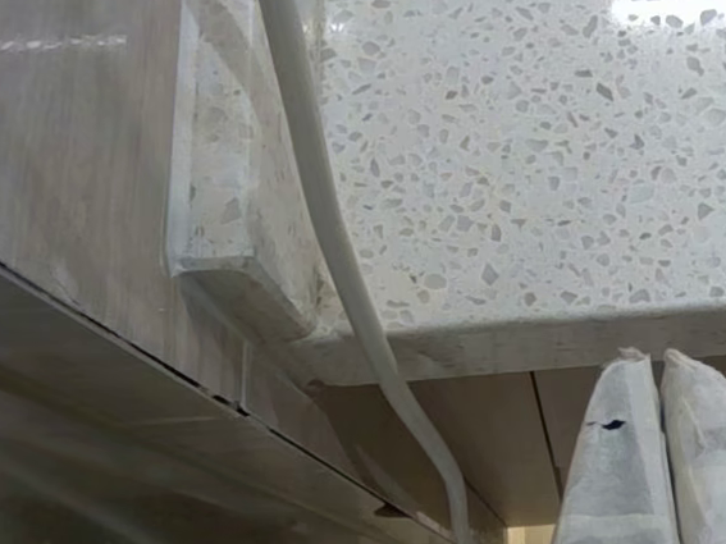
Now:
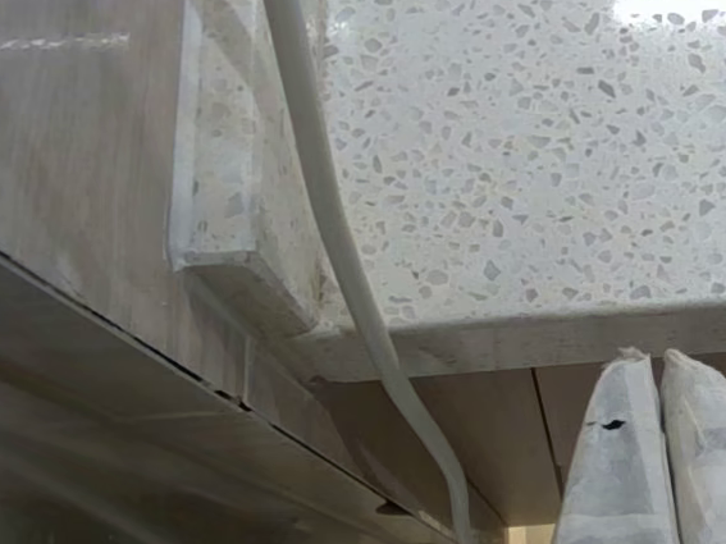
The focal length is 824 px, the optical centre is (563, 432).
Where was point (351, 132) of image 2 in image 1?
[349, 136]
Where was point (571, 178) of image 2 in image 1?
[570, 182]
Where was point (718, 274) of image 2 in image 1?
[717, 278]
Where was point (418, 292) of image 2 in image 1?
[416, 296]
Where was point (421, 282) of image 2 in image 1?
[420, 286]
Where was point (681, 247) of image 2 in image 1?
[680, 251]
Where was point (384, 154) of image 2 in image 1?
[382, 157]
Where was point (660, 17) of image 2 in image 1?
[658, 19]
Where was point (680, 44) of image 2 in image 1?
[678, 47]
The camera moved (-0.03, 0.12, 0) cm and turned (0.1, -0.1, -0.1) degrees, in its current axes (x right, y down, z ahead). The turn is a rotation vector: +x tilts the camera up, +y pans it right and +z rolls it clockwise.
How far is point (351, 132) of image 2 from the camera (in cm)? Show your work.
In image 1: (349, 136)
Lens distortion: small
Corrected for the turn = (349, 136) rotated by (-0.1, 0.1, 0.1) degrees = (351, 137)
Disparity in y = 137 - 132 = 5 px, too small to triangulate
Depth by eye ≈ 22.1 cm
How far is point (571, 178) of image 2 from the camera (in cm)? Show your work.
In image 1: (570, 182)
Lens distortion: small
Corrected for the turn = (570, 182) rotated by (-0.1, 0.1, 0.1) degrees = (572, 184)
Disparity in y = 184 - 178 = 6 px, too small to triangulate
Depth by eye ≈ 21.8 cm
